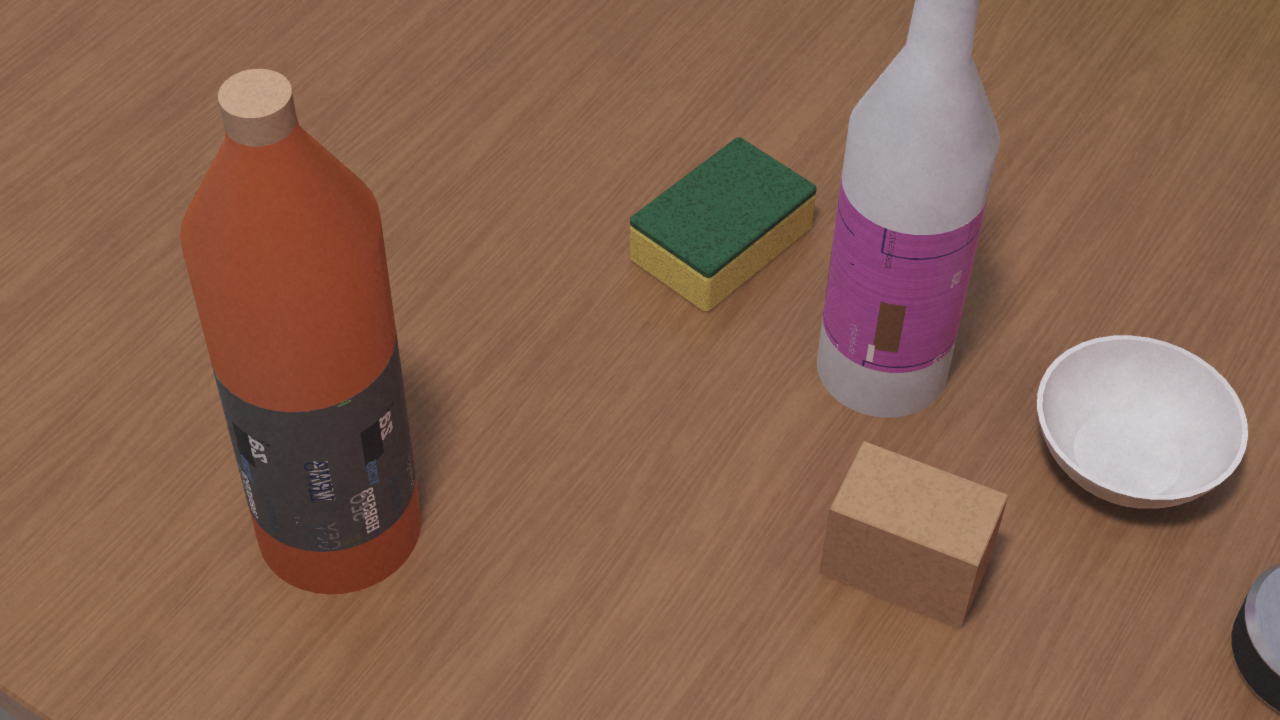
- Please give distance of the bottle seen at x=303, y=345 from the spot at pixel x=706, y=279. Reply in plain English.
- The actual distance between the bottle seen at x=303, y=345 and the spot at pixel x=706, y=279 is close to 323mm.
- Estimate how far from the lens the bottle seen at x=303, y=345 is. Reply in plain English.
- Relative to the camera, the bottle seen at x=303, y=345 sits at a depth of 817mm.
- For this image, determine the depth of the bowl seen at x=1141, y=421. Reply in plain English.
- In this image, the depth of the bowl seen at x=1141, y=421 is roughly 1046mm.
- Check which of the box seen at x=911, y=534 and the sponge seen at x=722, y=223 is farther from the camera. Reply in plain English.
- Of the box seen at x=911, y=534 and the sponge seen at x=722, y=223, the one farther from the camera is the sponge.
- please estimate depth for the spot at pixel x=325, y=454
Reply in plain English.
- The estimated depth of the spot at pixel x=325, y=454 from the camera is 879mm.
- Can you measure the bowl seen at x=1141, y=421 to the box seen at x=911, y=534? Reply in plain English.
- Going straight from the bowl seen at x=1141, y=421 to the box seen at x=911, y=534 covers 197mm.
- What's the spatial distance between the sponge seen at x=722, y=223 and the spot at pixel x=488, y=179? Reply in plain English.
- Measured in 3D, the distance from the sponge seen at x=722, y=223 to the spot at pixel x=488, y=179 is 165mm.
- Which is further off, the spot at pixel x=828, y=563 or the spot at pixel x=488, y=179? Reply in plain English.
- Out of the spot at pixel x=828, y=563 and the spot at pixel x=488, y=179, the one further from the camera is the spot at pixel x=488, y=179.
